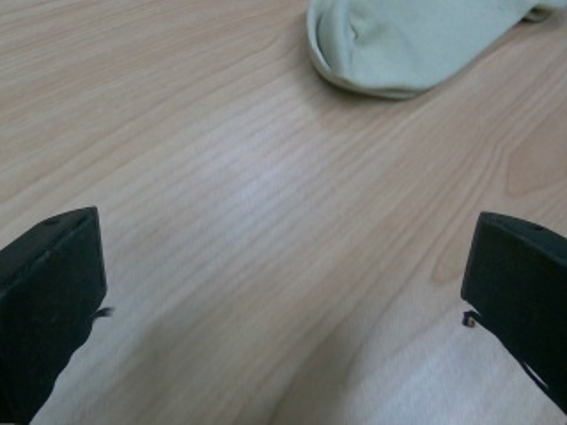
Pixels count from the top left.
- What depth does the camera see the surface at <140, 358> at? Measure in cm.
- 10.9 cm
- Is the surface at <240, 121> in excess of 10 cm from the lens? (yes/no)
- yes
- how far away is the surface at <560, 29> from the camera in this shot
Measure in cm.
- 24.7 cm
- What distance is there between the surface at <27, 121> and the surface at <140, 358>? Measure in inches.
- 4.2 in
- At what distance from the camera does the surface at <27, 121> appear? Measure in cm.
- 14.4 cm
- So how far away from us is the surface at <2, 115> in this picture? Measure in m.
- 0.143 m
